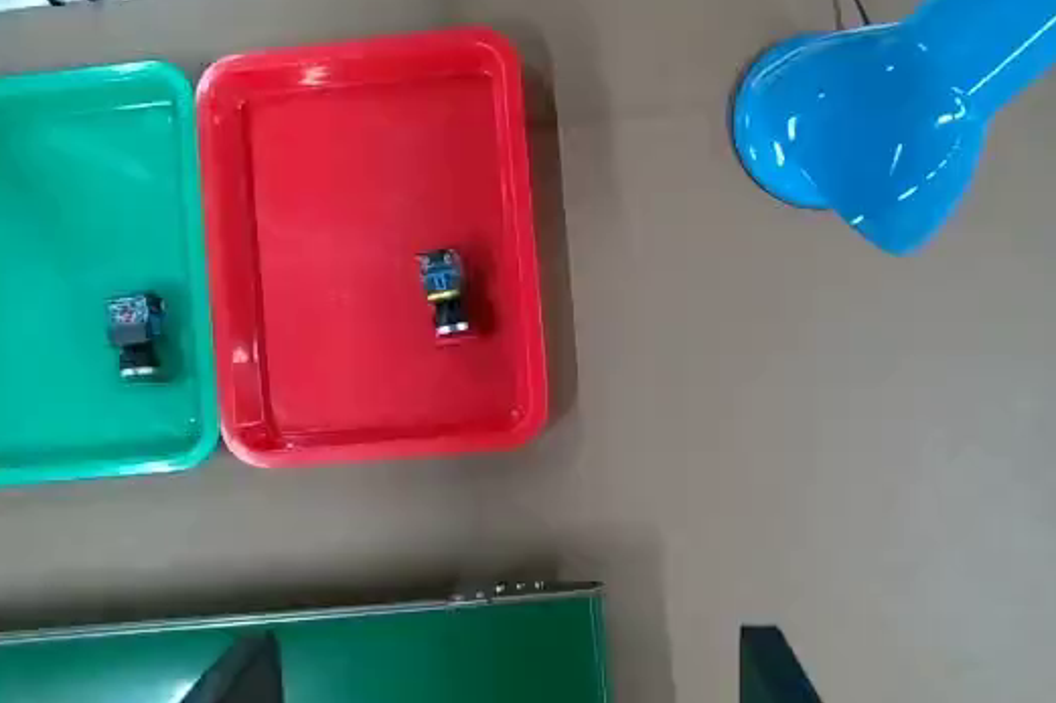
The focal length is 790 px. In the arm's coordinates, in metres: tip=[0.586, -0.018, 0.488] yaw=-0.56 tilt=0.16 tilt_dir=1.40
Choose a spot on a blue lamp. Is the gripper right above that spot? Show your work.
Blue lamp: pixel (862, 122)
Spot straight below the gripper: (588, 442)
Error right in the image ≈ 0.126 m
Error up in the image ≈ 0.157 m
Image right, in the arm's axes = (cos(yaw), sin(yaw)) = (cos(-0.56), sin(-0.56)) = (0.847, -0.531)
Image up, in the arm's axes = (-sin(yaw), cos(yaw)) = (0.531, 0.847)
Move = error right × image right + error up × image up = 0.126 × (0.847, -0.531) + 0.157 × (0.531, 0.847) = (0.190, 0.066) m
New position = tip + move = (0.586, -0.018) + (0.190, 0.066) = (0.776, 0.048) m
Length of the move = √(0.190² + 0.066²) = 0.201 m
Lined up (within 0.02 m)? 0.201 ≥ 0.02, so no
